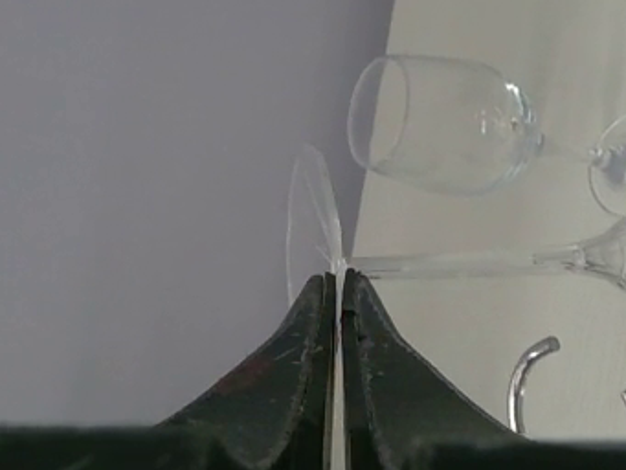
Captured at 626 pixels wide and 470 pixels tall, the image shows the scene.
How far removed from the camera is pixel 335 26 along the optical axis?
2.705ft

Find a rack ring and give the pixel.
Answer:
(516, 390)

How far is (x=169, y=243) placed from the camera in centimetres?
79.5

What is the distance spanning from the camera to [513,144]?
0.416m

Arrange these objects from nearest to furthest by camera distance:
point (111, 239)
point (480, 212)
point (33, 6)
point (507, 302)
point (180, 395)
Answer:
1. point (507, 302)
2. point (480, 212)
3. point (33, 6)
4. point (111, 239)
5. point (180, 395)

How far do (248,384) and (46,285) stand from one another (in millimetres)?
714

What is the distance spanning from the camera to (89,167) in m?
0.750

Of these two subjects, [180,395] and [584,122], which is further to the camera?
[180,395]

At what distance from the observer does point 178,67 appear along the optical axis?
766 mm

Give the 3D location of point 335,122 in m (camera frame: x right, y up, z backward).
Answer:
(0.027, 0.134, -0.844)

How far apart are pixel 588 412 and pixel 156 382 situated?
494 millimetres

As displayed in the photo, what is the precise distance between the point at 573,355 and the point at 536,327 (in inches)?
1.66

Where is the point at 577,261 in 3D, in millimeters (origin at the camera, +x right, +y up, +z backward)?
(181, -18, -483)

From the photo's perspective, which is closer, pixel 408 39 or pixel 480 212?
pixel 480 212

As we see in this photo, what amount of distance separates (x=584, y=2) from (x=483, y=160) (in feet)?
0.653

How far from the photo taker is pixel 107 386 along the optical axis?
0.796 metres

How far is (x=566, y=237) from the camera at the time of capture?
509mm

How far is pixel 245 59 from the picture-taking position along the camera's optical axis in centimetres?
79.2
